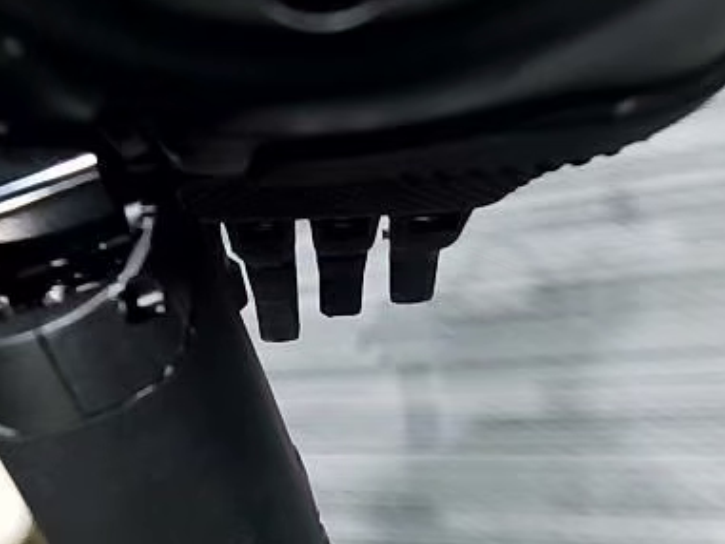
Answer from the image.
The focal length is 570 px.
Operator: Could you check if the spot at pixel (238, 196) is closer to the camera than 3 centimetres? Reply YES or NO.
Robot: NO
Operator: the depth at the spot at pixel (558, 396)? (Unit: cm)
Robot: 62 centimetres
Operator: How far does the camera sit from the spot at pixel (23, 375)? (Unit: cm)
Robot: 5 centimetres
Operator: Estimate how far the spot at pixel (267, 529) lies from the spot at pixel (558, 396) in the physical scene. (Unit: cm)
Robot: 60 centimetres
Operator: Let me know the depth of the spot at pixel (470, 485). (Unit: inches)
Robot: 24 inches
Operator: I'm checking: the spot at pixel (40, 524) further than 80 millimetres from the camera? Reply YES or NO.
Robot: NO
